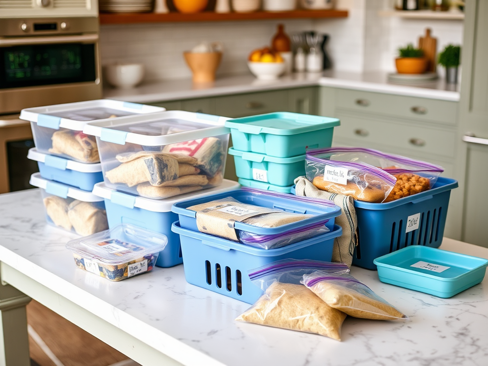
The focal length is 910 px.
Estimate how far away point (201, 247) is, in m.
1.624
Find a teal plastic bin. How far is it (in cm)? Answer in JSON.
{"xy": [281, 133], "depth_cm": 181.2}
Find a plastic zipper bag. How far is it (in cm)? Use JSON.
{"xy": [369, 174], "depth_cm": 170.4}
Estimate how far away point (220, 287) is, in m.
1.618
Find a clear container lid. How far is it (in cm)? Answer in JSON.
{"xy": [157, 128], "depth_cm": 184.9}
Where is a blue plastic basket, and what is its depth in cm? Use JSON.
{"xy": [240, 259], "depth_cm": 156.7}
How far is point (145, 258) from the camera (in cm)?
168.9
